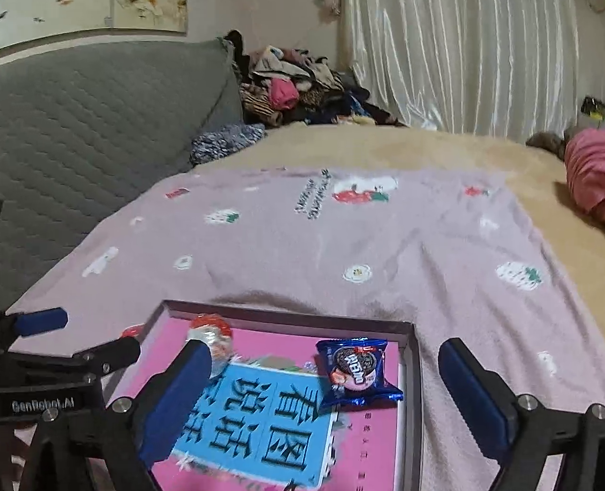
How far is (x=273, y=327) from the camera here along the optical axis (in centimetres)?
31.7

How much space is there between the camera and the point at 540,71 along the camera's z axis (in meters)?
1.55

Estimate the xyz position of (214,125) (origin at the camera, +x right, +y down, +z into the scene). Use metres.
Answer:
(-0.420, -0.560, 1.251)

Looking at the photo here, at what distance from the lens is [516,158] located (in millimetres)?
846

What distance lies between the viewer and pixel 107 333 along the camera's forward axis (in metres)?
0.33

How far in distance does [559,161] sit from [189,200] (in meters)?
1.41

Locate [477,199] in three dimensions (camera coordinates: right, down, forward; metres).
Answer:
(0.367, -0.103, 0.536)

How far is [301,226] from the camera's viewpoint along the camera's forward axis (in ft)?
1.65

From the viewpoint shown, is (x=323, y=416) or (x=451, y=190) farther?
(x=451, y=190)

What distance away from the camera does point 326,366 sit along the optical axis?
0.828 ft

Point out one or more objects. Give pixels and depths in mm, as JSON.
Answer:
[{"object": "blanket", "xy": [377, 236], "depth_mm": 449}]

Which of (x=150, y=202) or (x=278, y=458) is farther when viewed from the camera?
(x=150, y=202)

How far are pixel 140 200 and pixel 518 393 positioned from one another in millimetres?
870

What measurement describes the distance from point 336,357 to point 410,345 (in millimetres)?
75

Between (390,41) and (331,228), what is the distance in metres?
2.08

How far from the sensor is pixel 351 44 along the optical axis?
1889mm

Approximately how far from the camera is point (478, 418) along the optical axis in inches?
2.68

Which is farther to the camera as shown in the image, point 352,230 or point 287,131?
point 287,131
